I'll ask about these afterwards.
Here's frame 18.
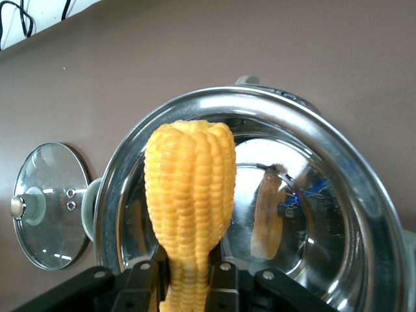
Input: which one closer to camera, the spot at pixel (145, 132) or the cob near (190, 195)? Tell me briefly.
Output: It looks like the cob near (190, 195) is nearer.
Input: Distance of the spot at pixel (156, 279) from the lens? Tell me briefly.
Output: I'd estimate 11.1 centimetres.
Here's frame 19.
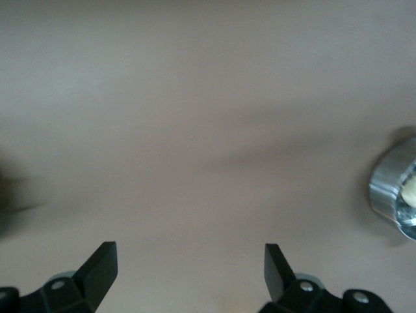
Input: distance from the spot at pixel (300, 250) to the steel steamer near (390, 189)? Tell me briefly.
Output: Straight line: 24.9 centimetres.
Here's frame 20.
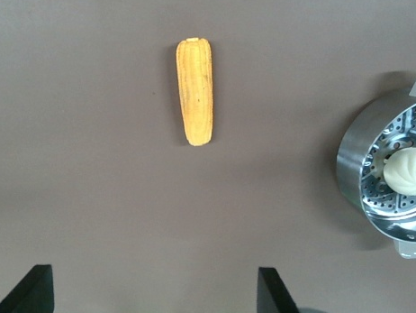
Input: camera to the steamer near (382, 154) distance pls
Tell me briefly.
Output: It's about 61.0 centimetres away.
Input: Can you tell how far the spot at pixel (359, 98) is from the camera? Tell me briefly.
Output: 57.4 centimetres from the camera.
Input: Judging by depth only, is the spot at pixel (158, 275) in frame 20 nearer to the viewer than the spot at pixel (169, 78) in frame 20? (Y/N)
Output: N
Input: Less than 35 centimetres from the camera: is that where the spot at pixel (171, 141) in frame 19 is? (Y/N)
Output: N
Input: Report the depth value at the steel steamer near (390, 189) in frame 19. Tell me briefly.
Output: Approximately 54.9 centimetres.
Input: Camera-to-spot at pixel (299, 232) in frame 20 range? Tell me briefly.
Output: It's 63.9 centimetres away.
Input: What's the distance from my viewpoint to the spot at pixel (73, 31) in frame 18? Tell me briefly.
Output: The depth is 48.8 centimetres.
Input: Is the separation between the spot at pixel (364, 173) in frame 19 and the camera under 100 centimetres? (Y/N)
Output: Y
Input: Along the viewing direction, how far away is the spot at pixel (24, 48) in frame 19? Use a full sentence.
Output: The camera is 45.9 centimetres from the spot at pixel (24, 48) in frame 19.
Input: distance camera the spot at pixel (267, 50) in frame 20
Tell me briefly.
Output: 53.0 centimetres.
